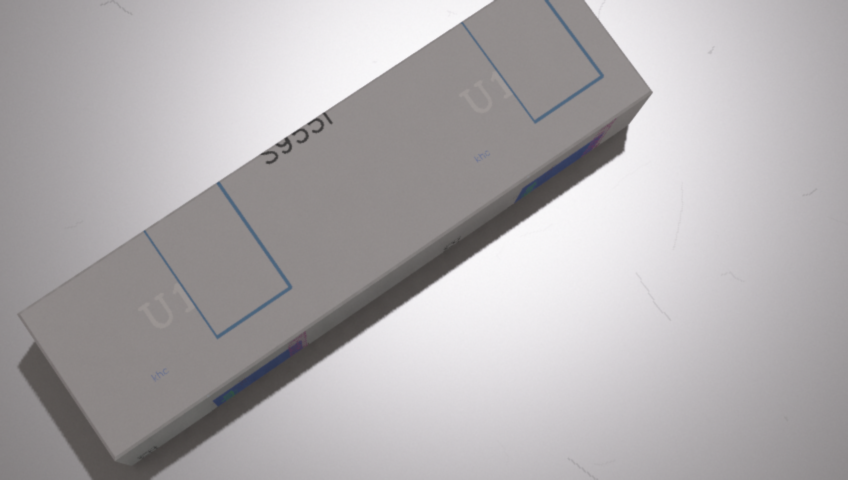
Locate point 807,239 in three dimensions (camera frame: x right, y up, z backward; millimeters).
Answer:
(121, 0, -462)

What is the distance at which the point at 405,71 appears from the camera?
1.398 feet

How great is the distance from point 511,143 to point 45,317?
0.460 ft

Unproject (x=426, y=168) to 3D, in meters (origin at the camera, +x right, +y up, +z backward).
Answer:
(0.001, 0.021, -0.421)

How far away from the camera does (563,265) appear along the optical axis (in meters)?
0.455

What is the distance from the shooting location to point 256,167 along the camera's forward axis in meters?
0.418

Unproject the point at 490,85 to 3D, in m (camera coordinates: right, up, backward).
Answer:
(0.019, 0.045, -0.427)

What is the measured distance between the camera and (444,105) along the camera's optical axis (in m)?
0.425

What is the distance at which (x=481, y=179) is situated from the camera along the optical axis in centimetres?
42.1

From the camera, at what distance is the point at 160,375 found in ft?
1.329

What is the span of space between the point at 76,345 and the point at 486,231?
13.0cm

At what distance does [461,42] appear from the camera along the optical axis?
42.9cm

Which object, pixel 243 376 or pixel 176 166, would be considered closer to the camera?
pixel 243 376

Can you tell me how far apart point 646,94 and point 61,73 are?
0.592 ft

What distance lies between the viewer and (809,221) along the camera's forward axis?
46.3 centimetres

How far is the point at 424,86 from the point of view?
1.396ft

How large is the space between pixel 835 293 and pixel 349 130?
16.2 cm

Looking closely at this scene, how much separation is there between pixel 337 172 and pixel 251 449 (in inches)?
3.48

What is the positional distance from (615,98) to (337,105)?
3.19 inches

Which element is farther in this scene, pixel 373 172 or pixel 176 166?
pixel 176 166
